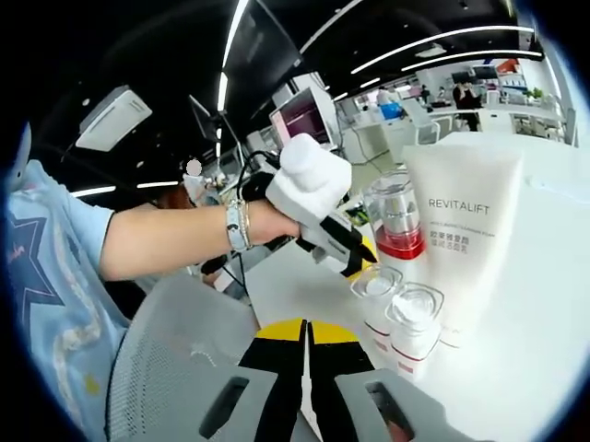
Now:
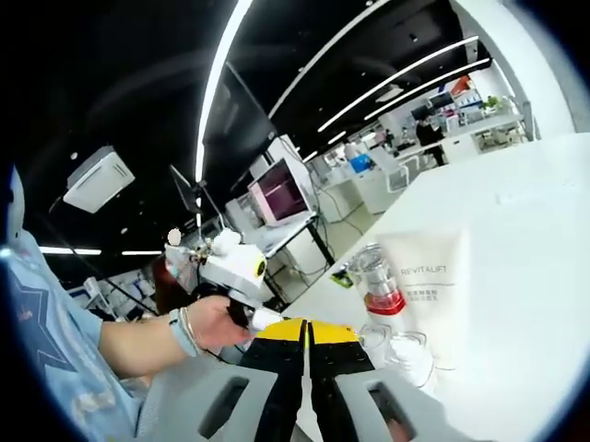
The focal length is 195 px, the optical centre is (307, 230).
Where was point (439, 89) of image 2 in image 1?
[484, 61]
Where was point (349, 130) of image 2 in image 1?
[384, 78]
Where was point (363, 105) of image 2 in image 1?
[402, 56]
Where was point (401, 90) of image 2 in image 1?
[444, 51]
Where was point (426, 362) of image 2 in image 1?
[433, 331]
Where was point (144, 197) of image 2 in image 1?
[161, 129]
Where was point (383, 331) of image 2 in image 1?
[392, 278]
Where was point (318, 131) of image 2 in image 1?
[351, 73]
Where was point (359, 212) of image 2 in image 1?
[382, 159]
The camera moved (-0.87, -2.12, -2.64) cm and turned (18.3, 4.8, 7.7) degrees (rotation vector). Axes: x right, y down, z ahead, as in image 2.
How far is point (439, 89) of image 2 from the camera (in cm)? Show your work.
Match in image 1: (484, 61)
Lens distortion: too large to triangulate
Depth by eye ≈ 280.6 cm
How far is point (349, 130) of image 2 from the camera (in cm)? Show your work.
Match in image 1: (384, 78)
Lens distortion: too large to triangulate
Depth by eye ≈ 456.7 cm
